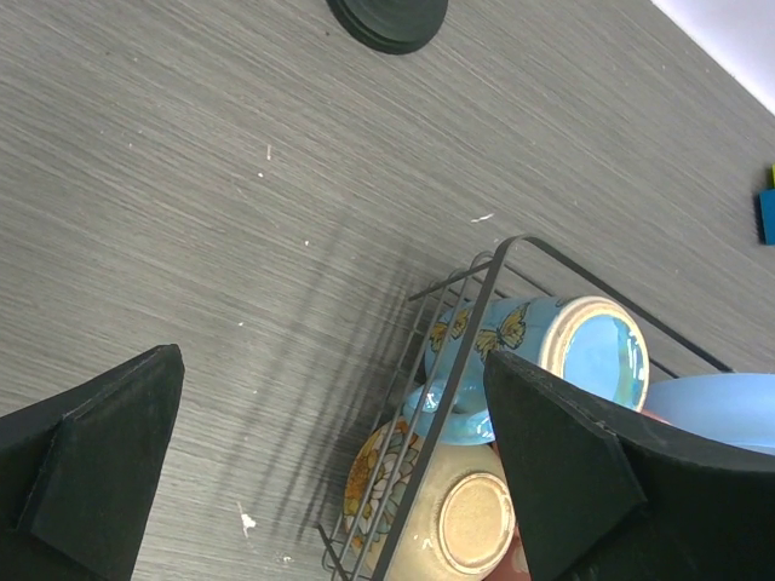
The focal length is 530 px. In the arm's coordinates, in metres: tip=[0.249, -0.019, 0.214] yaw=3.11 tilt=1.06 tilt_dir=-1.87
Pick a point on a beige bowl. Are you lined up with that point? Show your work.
Beige bowl: pixel (455, 539)
Spot straight below the gripper: (196, 357)
Offset right in the picture ≈ 0.135 m
Offset up in the picture ≈ -0.105 m
Picture right, in the arm's axes = (cos(yaw), sin(yaw)) = (cos(3.11), sin(3.11)) = (-1.000, 0.032)
Picture up, in the arm's axes = (-sin(yaw), cos(yaw)) = (-0.032, -1.000)
Move = offset right * picture right + offset up * picture up = 0.135 * (-1.000, 0.032) + (-0.105) * (-0.032, -1.000) = (-0.132, 0.109) m
New position = tip + move = (0.249, -0.019) + (-0.132, 0.109) = (0.117, 0.090) m
Length of the move = sqrt((-0.132)^2 + 0.109^2) = 0.171 m
Lined up (within 0.02 m)? 0.171 >= 0.02, so no
